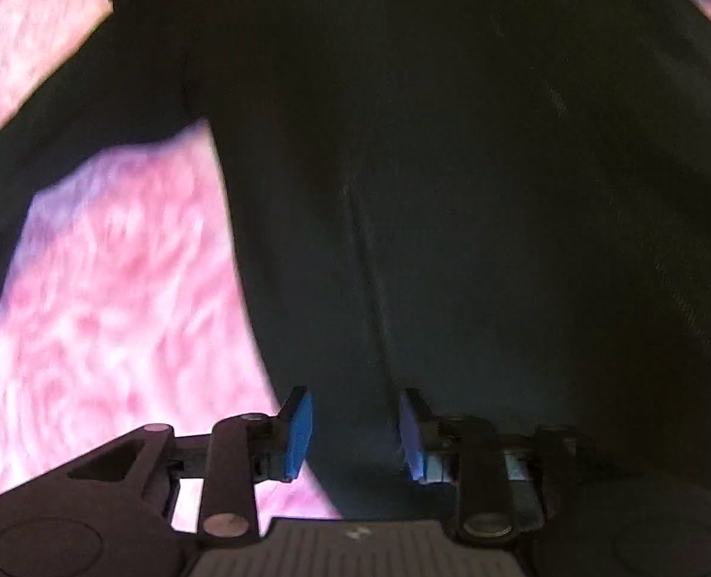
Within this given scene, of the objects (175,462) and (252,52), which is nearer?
(175,462)

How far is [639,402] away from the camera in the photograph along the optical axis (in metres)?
0.22

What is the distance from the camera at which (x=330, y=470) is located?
0.23m

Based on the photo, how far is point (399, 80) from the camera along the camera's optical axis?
0.26 m

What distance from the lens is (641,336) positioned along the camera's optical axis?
0.23 metres

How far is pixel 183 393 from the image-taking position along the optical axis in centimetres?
23.7

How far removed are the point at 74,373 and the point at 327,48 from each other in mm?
264

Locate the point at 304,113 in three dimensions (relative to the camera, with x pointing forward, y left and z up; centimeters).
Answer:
(25.4, 3.1, 10.5)

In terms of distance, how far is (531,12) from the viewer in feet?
0.85

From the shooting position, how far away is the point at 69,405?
237 mm

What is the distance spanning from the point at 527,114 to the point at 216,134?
193 millimetres

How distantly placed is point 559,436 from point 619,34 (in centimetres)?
31.9

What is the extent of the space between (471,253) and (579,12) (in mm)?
218

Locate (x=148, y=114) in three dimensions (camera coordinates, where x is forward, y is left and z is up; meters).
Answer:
(0.263, 0.139, 0.118)

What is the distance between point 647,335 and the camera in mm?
227

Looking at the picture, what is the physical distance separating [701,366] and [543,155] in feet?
0.56

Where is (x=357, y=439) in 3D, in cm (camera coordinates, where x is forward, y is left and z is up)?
(23.1, -0.1, -8.1)

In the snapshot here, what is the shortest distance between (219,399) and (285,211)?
0.366ft

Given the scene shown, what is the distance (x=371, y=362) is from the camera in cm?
23.4

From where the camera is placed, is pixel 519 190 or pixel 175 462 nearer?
pixel 175 462
